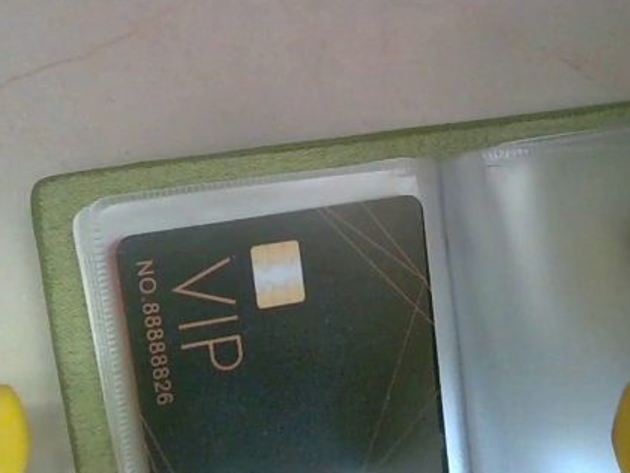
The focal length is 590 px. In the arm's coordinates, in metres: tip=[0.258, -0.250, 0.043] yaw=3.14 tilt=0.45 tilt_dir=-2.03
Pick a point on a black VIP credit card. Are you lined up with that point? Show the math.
Black VIP credit card: at (282, 329)
Going straight down, the gripper lands at: (302, 382)
Error right in the image ≈ -0.003 m
Error up in the image ≈ 0.010 m
Image right, in the arm's axes = (cos(yaw), sin(yaw)) = (cos(3.14), sin(3.14)) = (-1.000, 0.002)
Image up, in the arm's axes = (-sin(yaw), cos(yaw)) = (-0.002, -1.000)
Move = error right × image right + error up × image up = -0.003 × (-1.000, 0.002) + 0.010 × (-0.002, -1.000) = (0.003, -0.010) m
Goal = tip + move = (0.258, -0.250) + (0.003, -0.010) = (0.261, -0.260) m
Length of the move = √(0.003² + (-0.010)²) = 0.010 m
Lined up (within 0.02 m)? 0.010 < 0.02, so yes
